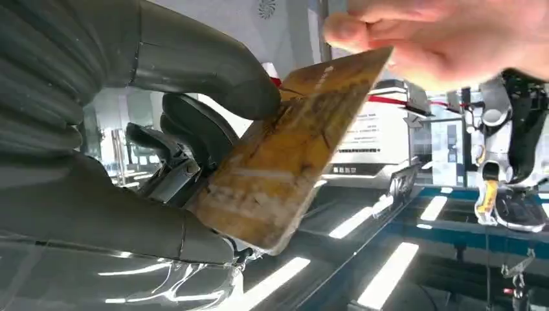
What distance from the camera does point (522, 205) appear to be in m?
1.597

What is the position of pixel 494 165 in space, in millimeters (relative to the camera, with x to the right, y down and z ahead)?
(1094, 39, 1379)

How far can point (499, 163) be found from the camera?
1357mm

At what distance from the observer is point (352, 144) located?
6.629m

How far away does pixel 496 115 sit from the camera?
1.340 meters

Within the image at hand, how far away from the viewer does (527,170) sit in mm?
1398

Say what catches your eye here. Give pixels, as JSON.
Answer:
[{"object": "card", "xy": [285, 156]}]

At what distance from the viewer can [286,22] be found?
1191 mm

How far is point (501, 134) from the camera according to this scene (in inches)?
53.10

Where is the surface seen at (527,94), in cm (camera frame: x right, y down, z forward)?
(129.9, -32.3, 142.4)

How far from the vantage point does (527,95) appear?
1.418m

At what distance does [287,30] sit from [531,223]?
5.461ft
